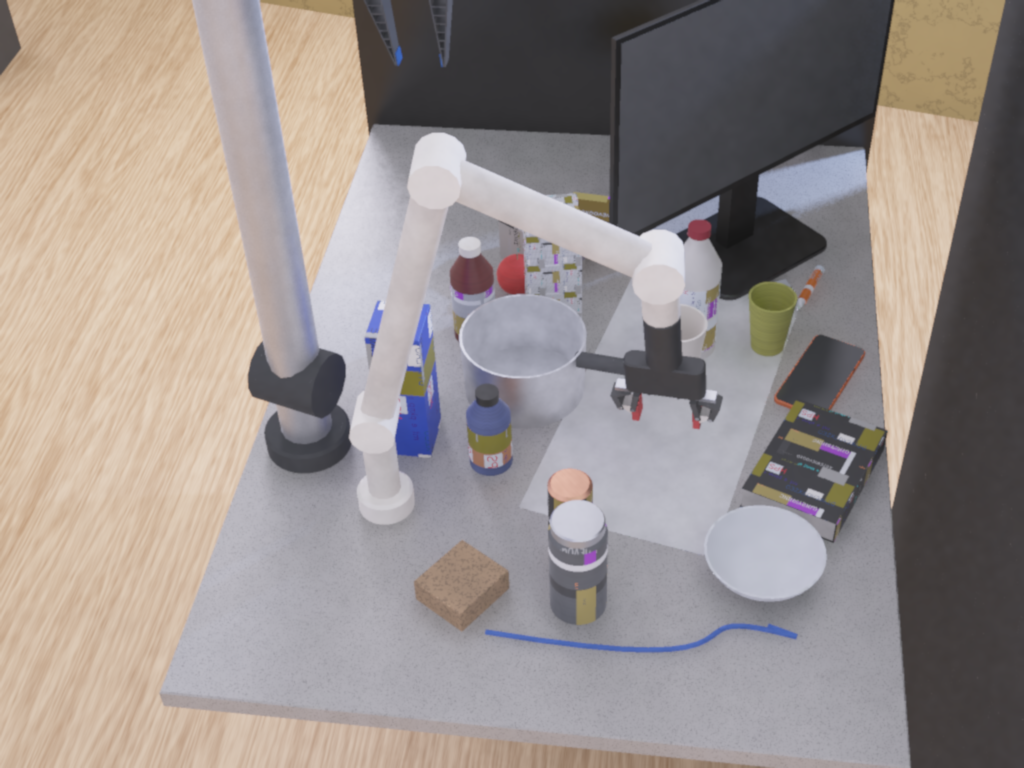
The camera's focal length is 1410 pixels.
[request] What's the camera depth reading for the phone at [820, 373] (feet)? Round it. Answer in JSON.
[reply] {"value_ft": 6}
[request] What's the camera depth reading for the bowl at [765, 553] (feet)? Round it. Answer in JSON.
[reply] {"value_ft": 6}
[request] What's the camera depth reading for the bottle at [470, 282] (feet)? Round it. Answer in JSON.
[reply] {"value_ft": 6}
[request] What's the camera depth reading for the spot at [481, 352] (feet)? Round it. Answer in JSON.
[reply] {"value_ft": 6}
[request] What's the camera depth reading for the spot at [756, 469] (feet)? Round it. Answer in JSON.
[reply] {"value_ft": 6}
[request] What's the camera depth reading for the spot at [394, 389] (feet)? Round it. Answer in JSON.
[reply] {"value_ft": 5}
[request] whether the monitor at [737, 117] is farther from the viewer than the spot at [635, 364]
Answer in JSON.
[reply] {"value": true}
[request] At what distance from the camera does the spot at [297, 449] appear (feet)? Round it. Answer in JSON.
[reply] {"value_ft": 6}
